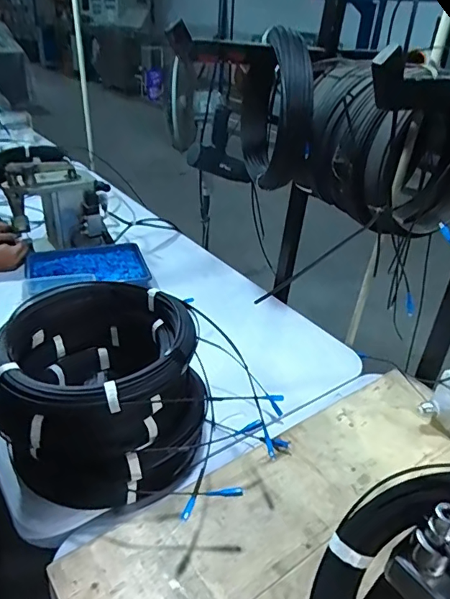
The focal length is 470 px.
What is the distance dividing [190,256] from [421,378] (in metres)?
0.758

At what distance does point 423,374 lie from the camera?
976 mm

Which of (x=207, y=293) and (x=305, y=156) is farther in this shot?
(x=207, y=293)

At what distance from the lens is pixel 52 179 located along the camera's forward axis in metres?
1.468

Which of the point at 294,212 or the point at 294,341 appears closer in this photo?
the point at 294,341

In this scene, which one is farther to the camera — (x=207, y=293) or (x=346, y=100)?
(x=207, y=293)

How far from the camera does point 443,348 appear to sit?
0.947 metres

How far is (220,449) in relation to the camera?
2.724 feet

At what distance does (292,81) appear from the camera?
2.785 feet

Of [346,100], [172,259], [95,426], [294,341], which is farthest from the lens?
[172,259]

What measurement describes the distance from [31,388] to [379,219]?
25.21 inches

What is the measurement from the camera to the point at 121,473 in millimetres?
695

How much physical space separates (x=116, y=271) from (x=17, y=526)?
0.775 metres

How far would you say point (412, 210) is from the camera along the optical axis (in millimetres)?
997

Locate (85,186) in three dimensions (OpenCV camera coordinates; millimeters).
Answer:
(-425, -344, 1429)

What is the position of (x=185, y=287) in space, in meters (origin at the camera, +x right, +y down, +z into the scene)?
(-0.110, -0.033, 1.325)

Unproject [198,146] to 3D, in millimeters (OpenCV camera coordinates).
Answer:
(-74, -431, 1328)

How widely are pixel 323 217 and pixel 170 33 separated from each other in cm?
129.7

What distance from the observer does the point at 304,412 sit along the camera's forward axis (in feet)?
2.964

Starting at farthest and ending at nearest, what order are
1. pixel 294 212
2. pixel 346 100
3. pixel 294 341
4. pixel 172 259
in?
pixel 172 259 > pixel 294 212 > pixel 294 341 > pixel 346 100

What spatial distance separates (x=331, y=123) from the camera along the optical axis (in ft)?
2.852

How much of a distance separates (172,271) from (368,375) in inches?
25.04

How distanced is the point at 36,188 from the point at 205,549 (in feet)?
3.501
